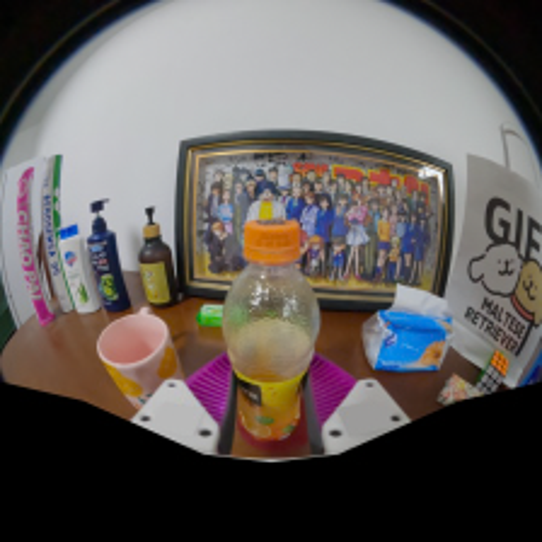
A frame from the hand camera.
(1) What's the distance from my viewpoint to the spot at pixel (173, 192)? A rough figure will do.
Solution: About 478 millimeters.
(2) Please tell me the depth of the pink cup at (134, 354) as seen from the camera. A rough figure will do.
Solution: Approximately 217 millimeters.
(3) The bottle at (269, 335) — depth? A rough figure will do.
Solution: Estimated at 86 millimeters.
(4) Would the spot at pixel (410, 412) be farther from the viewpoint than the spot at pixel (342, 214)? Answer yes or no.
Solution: No.
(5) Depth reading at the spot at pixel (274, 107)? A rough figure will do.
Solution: Around 375 millimeters.
